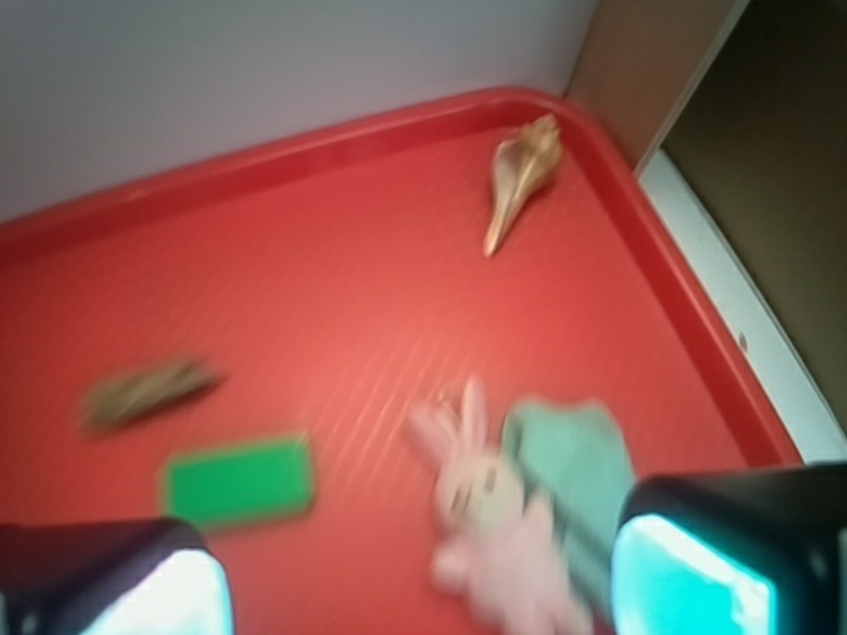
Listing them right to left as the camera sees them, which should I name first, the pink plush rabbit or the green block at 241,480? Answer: The pink plush rabbit.
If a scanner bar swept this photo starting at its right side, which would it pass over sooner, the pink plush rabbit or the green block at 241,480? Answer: The pink plush rabbit.
